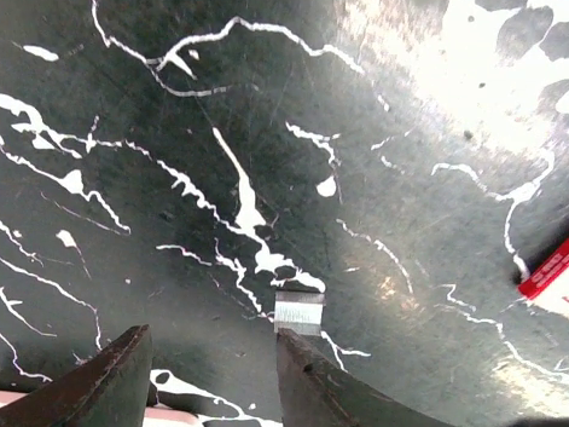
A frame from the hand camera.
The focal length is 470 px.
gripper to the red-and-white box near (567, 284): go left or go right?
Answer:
right
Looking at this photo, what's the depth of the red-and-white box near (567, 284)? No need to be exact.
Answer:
6 inches
